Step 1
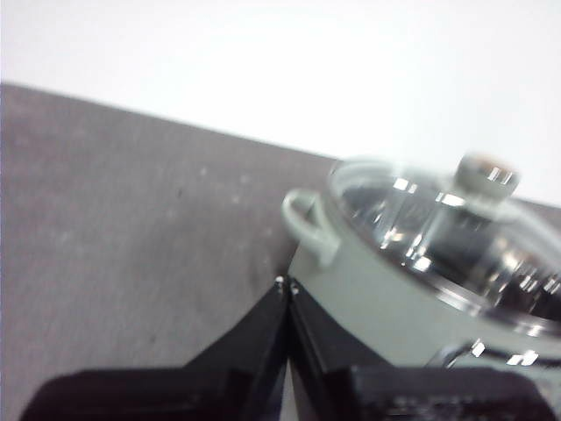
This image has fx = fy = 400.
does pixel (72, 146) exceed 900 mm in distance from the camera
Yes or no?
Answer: no
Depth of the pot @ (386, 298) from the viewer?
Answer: Maybe 265 mm.
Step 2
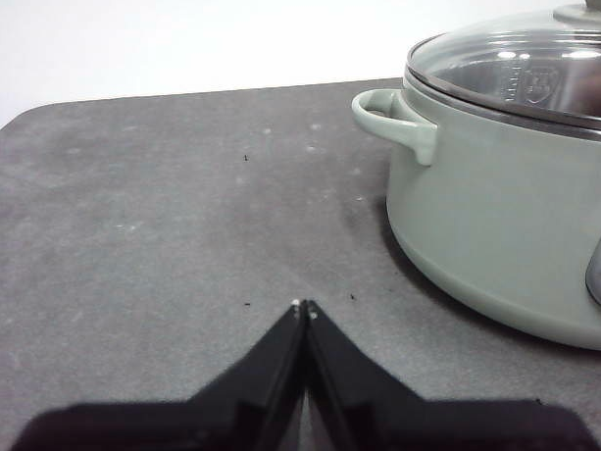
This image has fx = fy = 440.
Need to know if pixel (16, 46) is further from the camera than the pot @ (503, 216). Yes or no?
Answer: yes
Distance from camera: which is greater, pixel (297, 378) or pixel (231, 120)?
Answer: Pixel (231, 120) lies farther out.
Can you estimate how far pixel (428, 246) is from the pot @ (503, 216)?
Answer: ~60 mm
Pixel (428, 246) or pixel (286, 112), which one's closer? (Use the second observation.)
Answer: It looks like pixel (428, 246) is nearer.
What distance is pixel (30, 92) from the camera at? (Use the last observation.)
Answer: 702 mm.
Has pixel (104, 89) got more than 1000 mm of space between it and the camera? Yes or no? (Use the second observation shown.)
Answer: no
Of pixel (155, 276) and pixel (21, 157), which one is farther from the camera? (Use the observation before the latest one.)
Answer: Pixel (21, 157), by depth.
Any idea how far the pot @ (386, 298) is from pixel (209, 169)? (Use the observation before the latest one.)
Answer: Estimated: 418 mm.
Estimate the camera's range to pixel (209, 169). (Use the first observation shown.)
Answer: The camera is 619 mm from pixel (209, 169).
